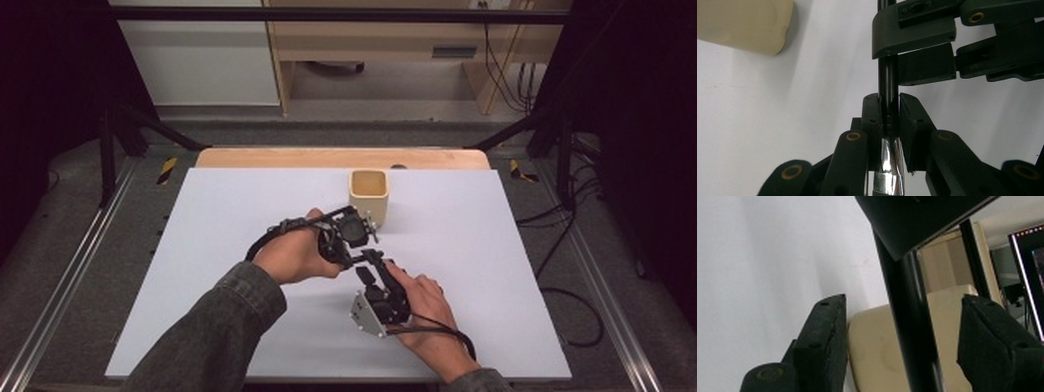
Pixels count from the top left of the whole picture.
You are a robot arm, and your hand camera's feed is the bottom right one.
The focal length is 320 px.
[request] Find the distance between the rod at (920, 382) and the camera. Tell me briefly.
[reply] Maybe 4.1 inches.
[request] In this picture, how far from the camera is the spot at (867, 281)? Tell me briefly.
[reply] 13.8 inches, roughly.
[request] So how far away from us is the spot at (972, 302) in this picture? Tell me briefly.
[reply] Maybe 3.6 inches.
